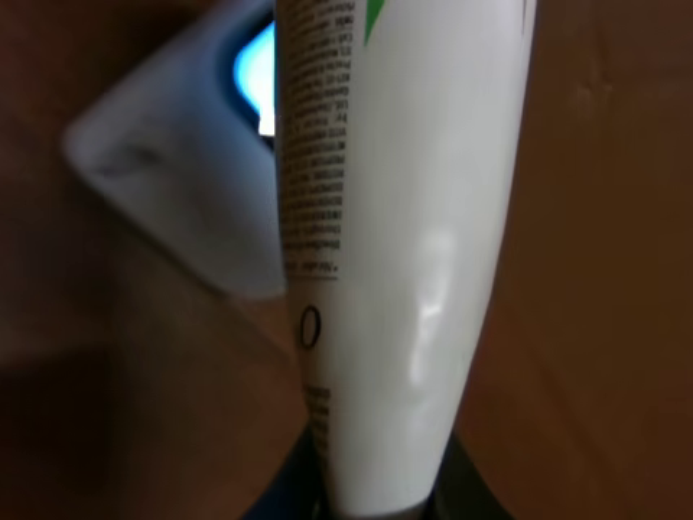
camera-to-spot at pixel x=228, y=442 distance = 19.6 centimetres
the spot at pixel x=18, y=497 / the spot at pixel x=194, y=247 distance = 9.6 centimetres
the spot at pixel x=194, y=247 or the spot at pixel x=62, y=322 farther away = The spot at pixel x=194, y=247
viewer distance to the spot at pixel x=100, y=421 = 16.4 centimetres
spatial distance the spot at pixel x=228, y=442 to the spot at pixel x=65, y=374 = 6.9 centimetres
